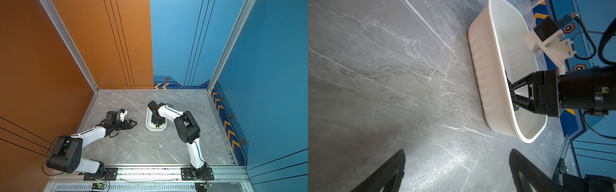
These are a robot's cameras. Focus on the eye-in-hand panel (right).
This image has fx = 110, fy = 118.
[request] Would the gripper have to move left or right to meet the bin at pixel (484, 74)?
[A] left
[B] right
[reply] B
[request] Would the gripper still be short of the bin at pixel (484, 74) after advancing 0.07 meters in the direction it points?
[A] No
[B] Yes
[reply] B
